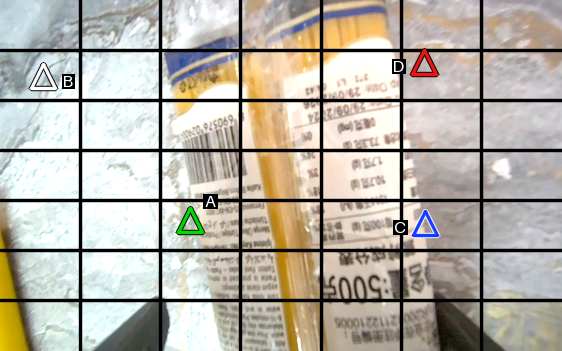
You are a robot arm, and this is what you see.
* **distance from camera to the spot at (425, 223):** 3.8 in
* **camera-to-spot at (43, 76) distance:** 5.8 in
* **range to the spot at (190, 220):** 5.0 in
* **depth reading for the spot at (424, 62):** 3.5 in
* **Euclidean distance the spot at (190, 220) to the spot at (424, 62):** 4.7 in
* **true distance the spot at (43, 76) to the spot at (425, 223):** 8.1 in
